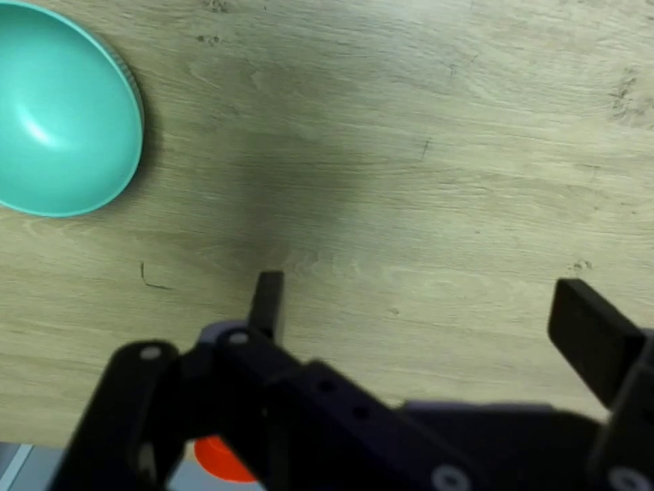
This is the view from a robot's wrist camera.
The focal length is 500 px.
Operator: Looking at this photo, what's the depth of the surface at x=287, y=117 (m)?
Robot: 0.416 m
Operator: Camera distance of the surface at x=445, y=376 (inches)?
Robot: 22.5 in
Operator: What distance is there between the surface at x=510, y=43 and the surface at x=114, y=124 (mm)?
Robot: 325 mm
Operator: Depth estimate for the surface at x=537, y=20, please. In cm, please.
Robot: 38.7 cm
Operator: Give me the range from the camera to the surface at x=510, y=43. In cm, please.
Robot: 39.5 cm
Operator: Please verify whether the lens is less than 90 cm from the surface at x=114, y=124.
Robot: yep
